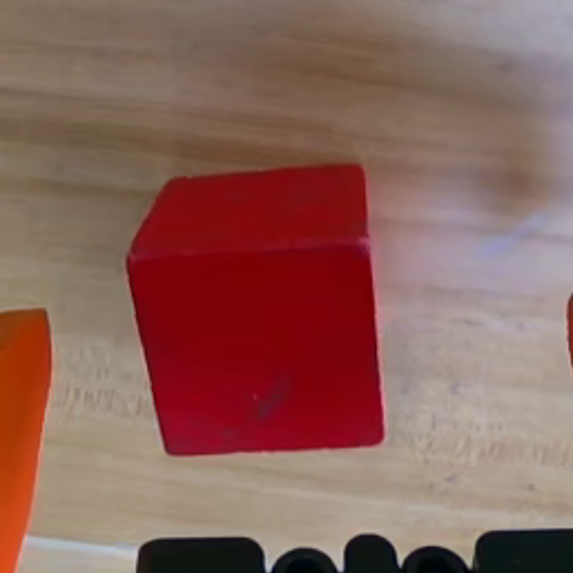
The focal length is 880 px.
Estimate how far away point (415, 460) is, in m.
0.204
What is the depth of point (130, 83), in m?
0.171
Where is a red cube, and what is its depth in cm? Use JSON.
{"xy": [259, 308], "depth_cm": 14.4}
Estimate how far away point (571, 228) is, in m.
0.176
